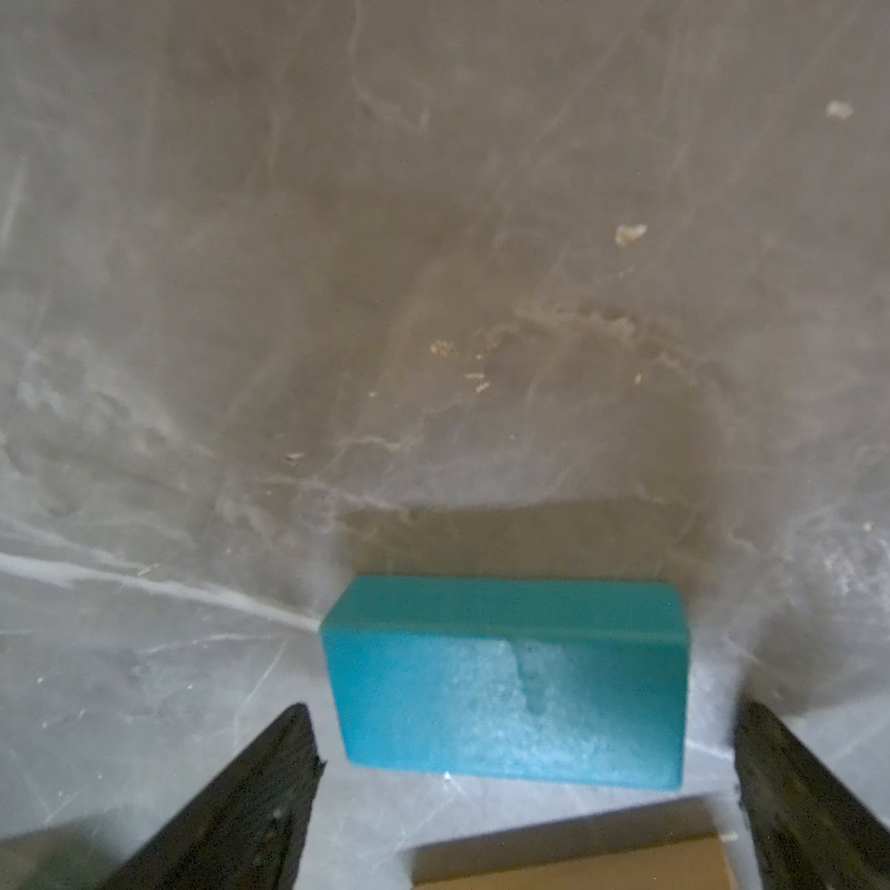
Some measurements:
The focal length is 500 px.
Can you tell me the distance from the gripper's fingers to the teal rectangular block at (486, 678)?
2.3 centimetres
